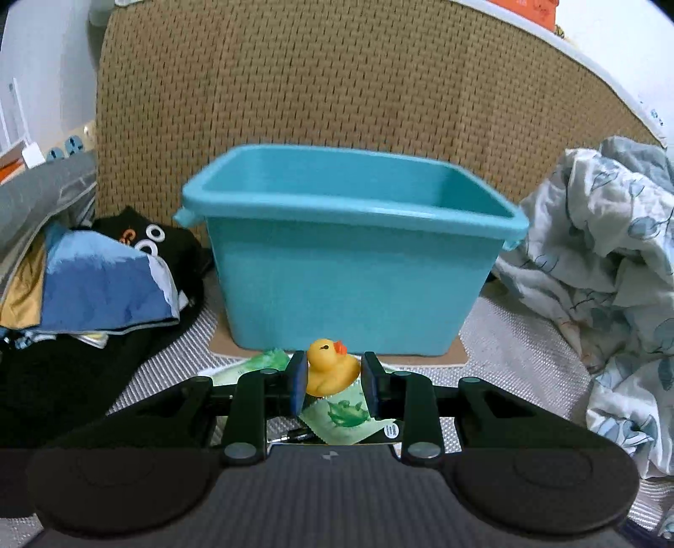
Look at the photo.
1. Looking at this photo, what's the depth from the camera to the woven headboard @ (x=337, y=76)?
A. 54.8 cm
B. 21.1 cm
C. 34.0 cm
C
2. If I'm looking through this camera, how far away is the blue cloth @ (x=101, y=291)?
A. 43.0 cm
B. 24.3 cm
B
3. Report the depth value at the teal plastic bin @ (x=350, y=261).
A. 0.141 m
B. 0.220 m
B
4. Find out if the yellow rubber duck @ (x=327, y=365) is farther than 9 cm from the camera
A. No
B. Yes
B
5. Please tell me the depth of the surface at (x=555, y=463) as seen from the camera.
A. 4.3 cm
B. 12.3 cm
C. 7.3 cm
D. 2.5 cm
A
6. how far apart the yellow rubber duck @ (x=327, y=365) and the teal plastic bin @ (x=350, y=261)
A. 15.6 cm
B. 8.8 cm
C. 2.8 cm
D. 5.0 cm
B
